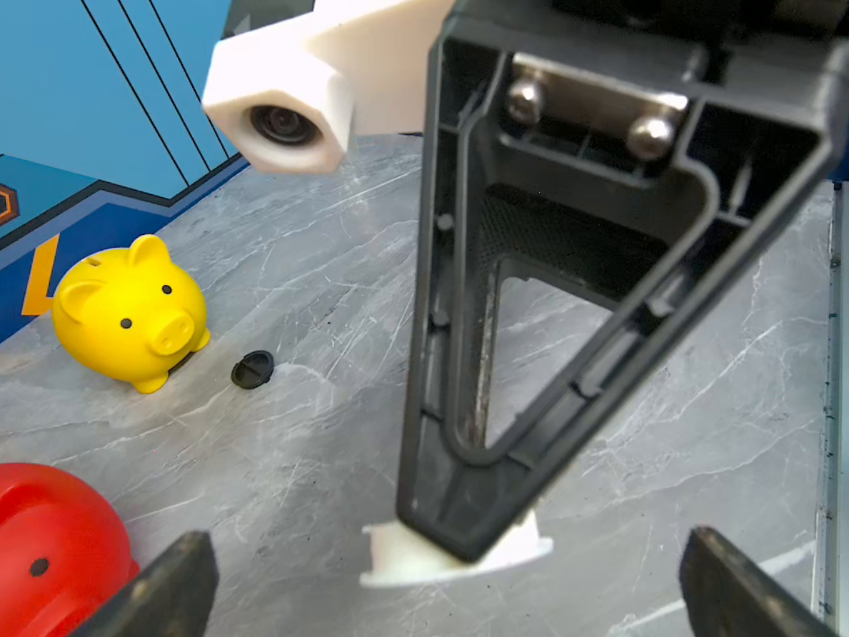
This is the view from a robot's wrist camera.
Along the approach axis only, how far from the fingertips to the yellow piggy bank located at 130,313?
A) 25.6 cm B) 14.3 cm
A
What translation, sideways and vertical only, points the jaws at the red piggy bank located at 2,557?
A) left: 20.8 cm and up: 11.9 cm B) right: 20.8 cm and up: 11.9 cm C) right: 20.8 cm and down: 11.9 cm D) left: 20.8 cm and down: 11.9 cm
D
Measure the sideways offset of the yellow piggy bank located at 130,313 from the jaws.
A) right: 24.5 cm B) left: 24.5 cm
B
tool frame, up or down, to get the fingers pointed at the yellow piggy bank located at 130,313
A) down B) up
A
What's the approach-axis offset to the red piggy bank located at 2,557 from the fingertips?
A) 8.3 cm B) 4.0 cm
A
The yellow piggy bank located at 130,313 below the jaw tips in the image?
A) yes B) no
B
